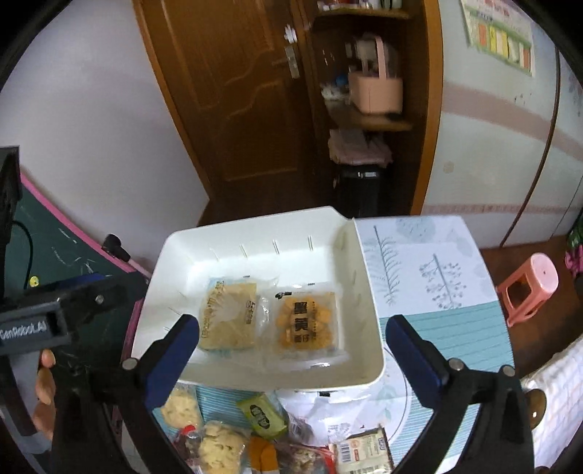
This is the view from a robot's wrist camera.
Find the worktop. Give the pixel, then the depth in centimeters. Not visible? Then just say "not visible".

(456, 328), 24.4 centimetres

Quick one: the point at (339, 439) or the point at (469, 303), which is farther out from the camera?

point at (469, 303)

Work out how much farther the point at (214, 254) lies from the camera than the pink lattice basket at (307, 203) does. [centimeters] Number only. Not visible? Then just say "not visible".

not visible

